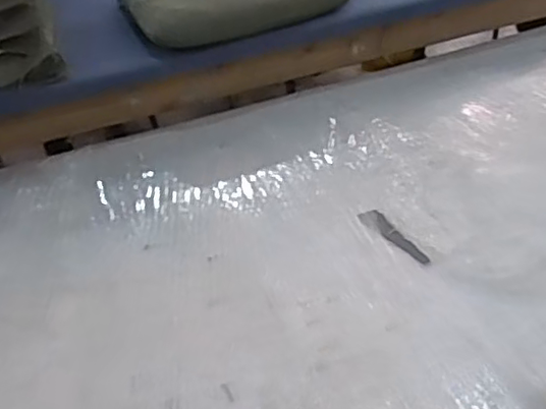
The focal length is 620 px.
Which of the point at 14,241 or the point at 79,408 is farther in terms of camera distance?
the point at 14,241

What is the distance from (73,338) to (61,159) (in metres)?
0.50

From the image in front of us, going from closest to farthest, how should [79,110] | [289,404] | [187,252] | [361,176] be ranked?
[289,404]
[187,252]
[361,176]
[79,110]

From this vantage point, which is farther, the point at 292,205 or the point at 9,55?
the point at 9,55

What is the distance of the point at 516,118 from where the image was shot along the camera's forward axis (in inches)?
45.81

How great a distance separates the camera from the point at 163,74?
1.34 metres

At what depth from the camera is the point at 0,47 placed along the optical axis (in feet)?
3.95

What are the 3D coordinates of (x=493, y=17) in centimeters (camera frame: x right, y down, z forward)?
(53.3, -44.6, 149.5)

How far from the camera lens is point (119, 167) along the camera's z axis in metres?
1.21

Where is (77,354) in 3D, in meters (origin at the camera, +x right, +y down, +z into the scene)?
(-0.253, 0.199, 0.821)

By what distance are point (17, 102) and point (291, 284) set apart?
0.73 m

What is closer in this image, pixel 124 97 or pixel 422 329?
pixel 422 329

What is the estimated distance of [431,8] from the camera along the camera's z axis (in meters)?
1.43

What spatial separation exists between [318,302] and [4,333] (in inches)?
16.91

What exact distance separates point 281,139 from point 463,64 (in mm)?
477

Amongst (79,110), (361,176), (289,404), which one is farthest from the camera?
(79,110)

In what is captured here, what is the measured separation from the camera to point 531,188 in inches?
38.27

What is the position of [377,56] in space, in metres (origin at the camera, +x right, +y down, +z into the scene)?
(0.251, -0.347, 1.486)

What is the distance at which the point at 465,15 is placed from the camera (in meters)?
1.47

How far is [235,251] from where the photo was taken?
3.152ft

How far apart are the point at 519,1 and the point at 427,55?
0.26 m

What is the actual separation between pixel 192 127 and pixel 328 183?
0.34 meters

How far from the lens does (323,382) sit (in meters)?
0.73
